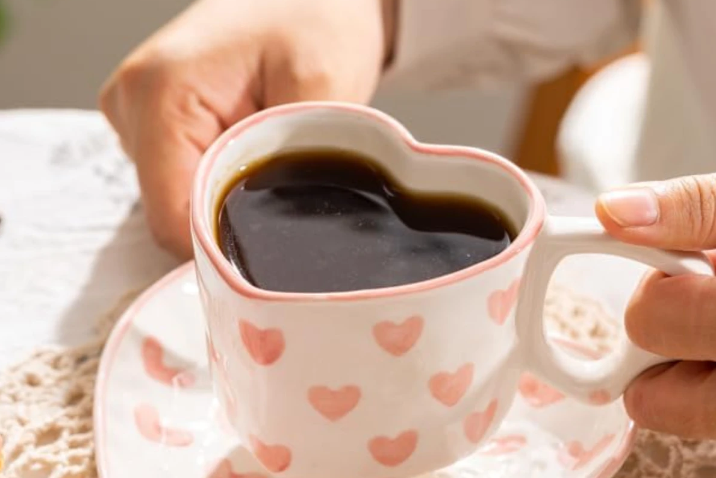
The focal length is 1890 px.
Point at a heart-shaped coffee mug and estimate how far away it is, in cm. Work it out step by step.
Pixel: (394, 334)
Edges: (206, 320), (708, 273)
Size in the image = sqrt((708 - 206)**2 + (320 - 273)**2) = 504 px
Physical size ~ 13.4 cm
Depth = focal length * physical size / size in the image = 1890 * 13.4 / 504 = 50.2 cm
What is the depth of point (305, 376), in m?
0.489
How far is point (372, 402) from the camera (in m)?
0.496
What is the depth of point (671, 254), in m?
0.499
